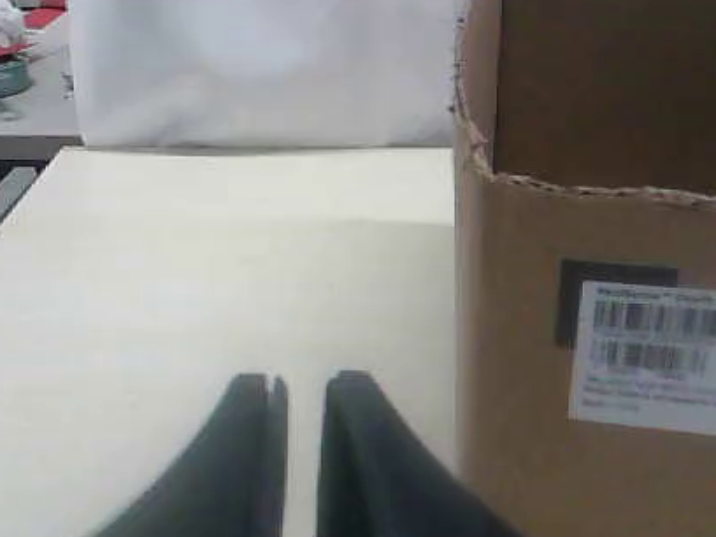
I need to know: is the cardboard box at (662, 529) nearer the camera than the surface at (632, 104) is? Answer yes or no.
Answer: Yes
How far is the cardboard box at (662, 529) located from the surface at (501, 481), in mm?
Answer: 45mm
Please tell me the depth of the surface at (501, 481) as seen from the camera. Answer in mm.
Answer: 252mm
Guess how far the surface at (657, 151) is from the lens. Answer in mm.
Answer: 378mm
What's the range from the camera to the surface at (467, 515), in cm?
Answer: 8.1cm
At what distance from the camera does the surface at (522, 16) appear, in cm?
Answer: 35.6cm
